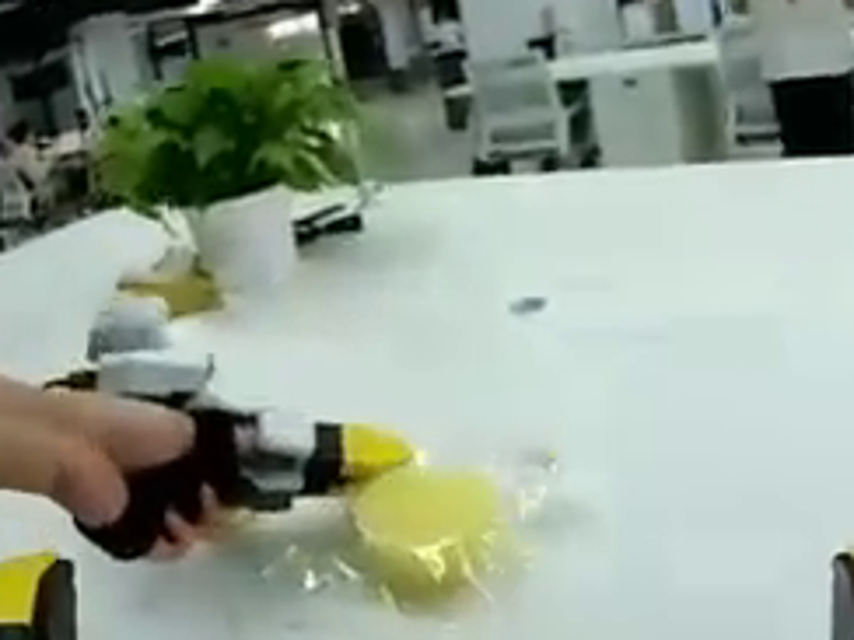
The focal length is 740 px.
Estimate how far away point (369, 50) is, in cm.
563.4
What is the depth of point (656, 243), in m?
0.84
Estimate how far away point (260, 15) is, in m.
5.37
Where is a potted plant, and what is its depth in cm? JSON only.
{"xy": [215, 148], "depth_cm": 86.8}
